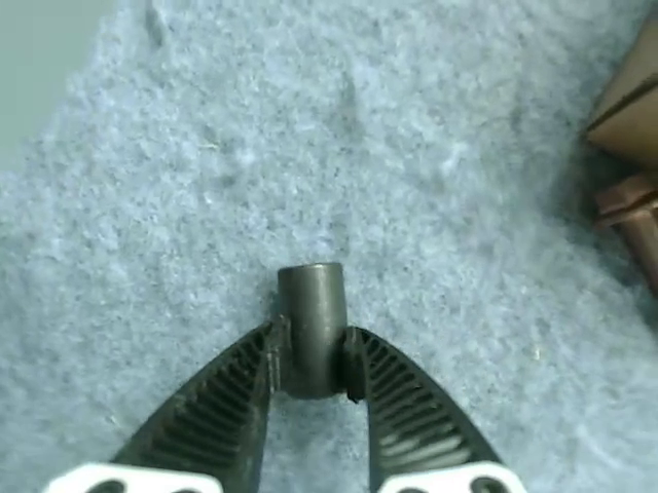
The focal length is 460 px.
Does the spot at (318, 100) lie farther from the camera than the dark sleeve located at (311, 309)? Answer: yep
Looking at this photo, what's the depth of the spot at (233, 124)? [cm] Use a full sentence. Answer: The camera is separated from the spot at (233, 124) by 13.9 cm.
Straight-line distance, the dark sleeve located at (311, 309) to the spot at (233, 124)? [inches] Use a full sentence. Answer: The distance from the dark sleeve located at (311, 309) to the spot at (233, 124) is 2.5 in.
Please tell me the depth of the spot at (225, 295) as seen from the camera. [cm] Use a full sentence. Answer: The spot at (225, 295) has a depth from the camera of 13.5 cm.
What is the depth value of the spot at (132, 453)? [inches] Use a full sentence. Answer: The camera sees the spot at (132, 453) at a depth of 3.1 in.
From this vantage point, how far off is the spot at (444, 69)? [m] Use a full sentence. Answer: Along the camera's viewing axis, the spot at (444, 69) is 0.139 m out.
